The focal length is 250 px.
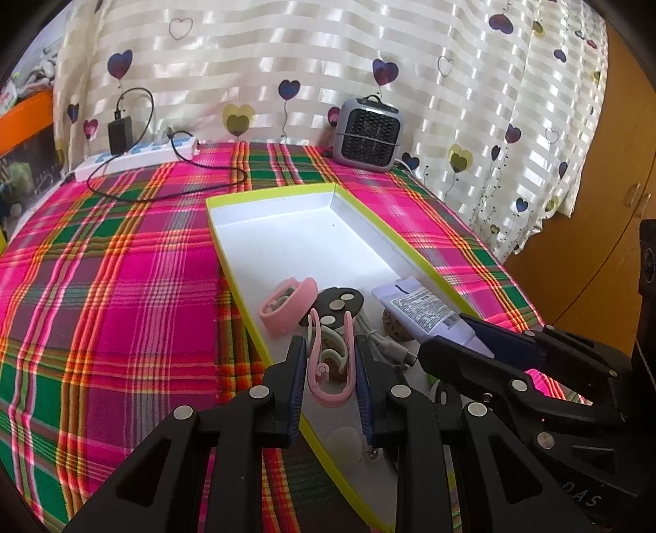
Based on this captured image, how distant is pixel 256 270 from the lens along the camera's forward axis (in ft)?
0.669

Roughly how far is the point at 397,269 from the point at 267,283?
0.399ft

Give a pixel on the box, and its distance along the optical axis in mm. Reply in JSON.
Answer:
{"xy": [287, 193], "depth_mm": 254}

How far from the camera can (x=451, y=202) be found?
621 millimetres

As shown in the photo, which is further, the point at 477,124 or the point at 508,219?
the point at 508,219

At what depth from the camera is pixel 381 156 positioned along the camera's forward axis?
412 millimetres

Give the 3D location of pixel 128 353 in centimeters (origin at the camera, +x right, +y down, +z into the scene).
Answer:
(-13.5, 5.0, 12.7)

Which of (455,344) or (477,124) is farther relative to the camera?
(477,124)

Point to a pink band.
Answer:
(289, 306)

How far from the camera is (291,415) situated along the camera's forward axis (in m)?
0.073

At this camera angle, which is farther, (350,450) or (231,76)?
(231,76)

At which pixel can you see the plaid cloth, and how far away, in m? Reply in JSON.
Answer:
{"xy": [123, 267], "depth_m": 0.174}

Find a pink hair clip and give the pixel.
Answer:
(331, 398)

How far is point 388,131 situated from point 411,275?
302 mm

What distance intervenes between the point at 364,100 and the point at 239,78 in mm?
237

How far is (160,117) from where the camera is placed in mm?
336

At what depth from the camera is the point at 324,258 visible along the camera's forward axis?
23.2cm

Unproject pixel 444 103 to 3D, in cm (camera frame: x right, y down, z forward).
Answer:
(26.0, -39.3, 41.9)

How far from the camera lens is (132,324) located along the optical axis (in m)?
0.142

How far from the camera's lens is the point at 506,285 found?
0.274m

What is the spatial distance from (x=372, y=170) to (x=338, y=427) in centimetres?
42.7
